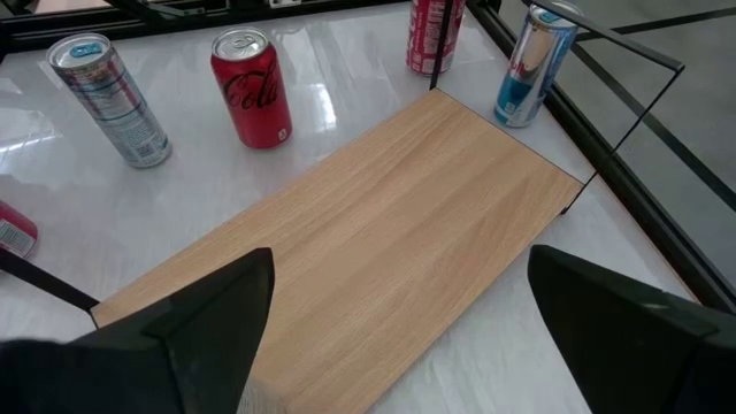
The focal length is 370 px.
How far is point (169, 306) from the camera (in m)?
0.068
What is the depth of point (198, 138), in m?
0.465
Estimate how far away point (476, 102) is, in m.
0.506
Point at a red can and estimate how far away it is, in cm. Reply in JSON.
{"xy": [244, 59], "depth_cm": 34.9}
